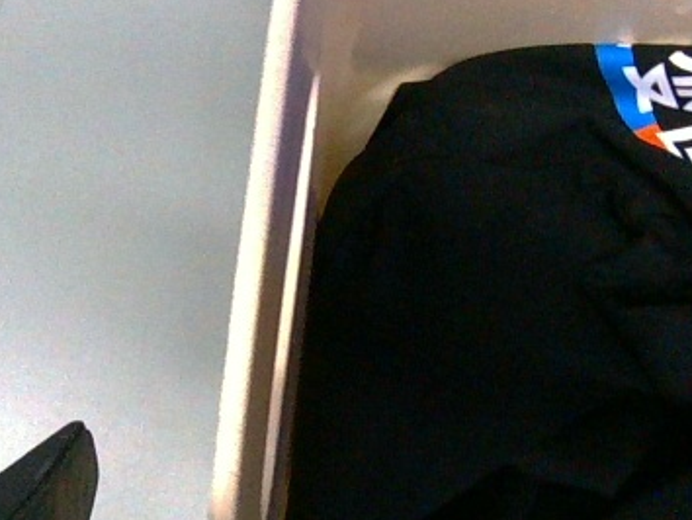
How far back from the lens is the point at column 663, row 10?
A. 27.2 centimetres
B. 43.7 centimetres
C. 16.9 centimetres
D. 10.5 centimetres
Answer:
A
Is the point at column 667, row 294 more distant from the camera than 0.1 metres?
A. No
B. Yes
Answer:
B
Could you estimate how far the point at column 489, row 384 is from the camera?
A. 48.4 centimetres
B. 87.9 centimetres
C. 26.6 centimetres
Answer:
C
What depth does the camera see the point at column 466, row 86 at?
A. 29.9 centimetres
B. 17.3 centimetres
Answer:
A
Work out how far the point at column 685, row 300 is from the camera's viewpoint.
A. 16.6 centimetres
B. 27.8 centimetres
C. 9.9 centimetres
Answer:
B
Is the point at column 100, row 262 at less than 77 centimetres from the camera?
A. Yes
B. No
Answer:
A
